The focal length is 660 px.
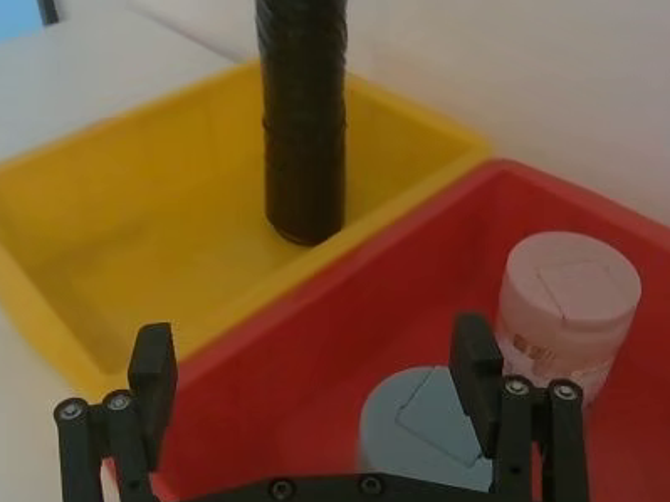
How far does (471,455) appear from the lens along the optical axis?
0.202m

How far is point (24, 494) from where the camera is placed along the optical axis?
0.276m

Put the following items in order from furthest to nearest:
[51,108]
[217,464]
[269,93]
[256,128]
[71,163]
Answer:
[51,108] → [256,128] → [71,163] → [269,93] → [217,464]

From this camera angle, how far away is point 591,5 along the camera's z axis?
327 millimetres

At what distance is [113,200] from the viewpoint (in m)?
0.386

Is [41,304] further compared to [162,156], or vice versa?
[162,156]

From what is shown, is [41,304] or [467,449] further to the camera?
[41,304]

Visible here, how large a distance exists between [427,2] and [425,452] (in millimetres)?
290

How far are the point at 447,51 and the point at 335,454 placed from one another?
250 mm

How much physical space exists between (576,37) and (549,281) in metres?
0.154

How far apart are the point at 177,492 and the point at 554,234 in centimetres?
18.2

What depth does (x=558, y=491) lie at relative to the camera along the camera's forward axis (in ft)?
0.446

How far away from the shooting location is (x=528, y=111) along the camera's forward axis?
0.384 metres

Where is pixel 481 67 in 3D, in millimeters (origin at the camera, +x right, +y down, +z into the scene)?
(87, -110, 394)

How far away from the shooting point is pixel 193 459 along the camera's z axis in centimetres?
25.9

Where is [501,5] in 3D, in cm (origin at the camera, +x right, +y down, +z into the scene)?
(9.2, -13.6, 36.3)

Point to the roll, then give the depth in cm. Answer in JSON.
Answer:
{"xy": [304, 98], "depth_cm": 31.7}

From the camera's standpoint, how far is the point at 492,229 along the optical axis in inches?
13.84
